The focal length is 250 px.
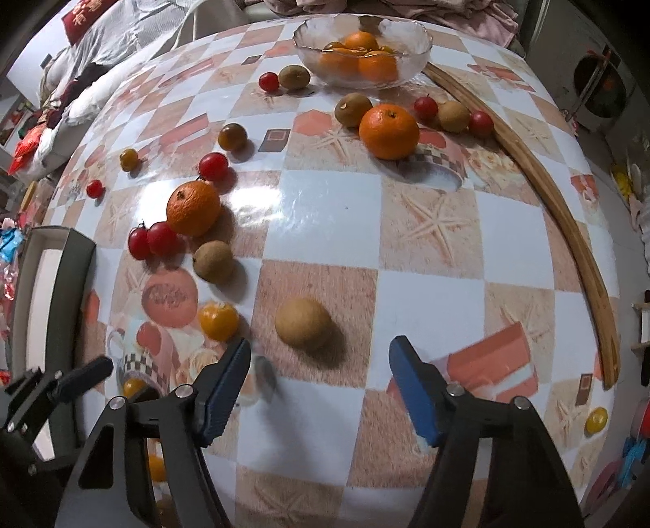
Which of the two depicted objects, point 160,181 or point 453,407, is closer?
point 453,407

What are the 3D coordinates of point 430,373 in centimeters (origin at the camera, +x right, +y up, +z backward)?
(4.2, -3.6, -8.2)

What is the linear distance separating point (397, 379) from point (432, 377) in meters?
0.026

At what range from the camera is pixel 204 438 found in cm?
5.9

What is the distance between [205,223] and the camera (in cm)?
13.8

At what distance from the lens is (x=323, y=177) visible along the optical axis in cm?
15.3

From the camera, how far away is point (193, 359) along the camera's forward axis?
133mm

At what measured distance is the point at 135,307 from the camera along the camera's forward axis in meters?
0.147

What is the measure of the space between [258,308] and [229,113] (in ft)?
0.594

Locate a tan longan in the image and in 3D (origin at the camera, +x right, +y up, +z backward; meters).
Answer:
(304, 323), at (-0.007, -0.020, -0.109)

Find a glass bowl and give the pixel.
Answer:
(419, 51)

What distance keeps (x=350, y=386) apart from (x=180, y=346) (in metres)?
0.105

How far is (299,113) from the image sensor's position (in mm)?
172

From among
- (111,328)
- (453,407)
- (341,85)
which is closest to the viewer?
(453,407)

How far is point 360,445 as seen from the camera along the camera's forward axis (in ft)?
0.366

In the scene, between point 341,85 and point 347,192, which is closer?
point 347,192

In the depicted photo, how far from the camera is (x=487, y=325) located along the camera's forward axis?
0.118m

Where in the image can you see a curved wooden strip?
[569, 228]

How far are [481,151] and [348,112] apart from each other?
10.7 cm

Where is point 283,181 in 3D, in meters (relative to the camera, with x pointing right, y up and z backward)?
(-0.023, 0.063, -0.155)
